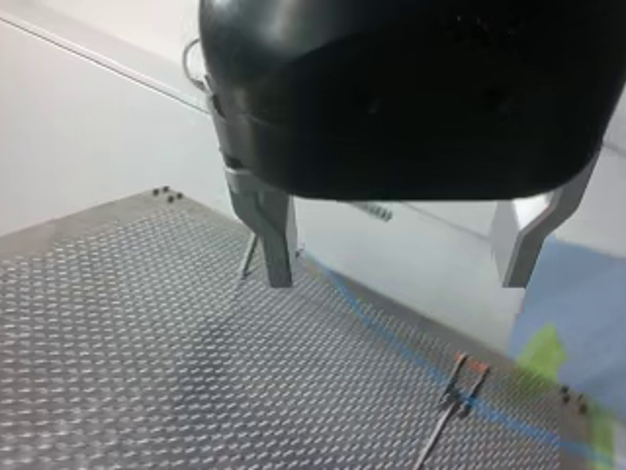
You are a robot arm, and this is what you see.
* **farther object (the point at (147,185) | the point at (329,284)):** point at (147,185)
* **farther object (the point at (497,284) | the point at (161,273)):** point at (497,284)
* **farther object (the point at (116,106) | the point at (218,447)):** point at (116,106)
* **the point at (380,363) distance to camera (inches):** 32.1
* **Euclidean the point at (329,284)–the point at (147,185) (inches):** 34.3
